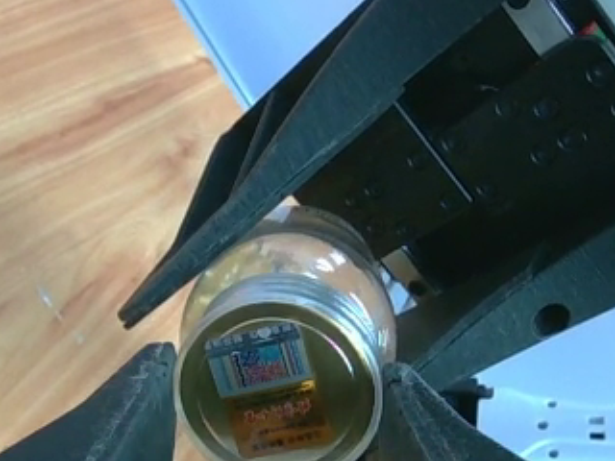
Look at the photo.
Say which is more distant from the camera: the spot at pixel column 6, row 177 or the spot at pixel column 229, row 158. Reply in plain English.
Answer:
The more distant is the spot at pixel column 6, row 177.
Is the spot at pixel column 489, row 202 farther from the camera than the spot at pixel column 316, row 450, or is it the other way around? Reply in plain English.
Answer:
It's the spot at pixel column 489, row 202.
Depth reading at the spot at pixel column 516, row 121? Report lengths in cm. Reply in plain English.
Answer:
Somewhere near 19.1 centimetres.
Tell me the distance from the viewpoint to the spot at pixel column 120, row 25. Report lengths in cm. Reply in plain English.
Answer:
It's about 57.7 centimetres away.
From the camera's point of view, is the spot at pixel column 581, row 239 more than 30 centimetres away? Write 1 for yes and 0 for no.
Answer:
0
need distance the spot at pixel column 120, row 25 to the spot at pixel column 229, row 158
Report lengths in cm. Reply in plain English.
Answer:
Straight line: 40.5 centimetres.
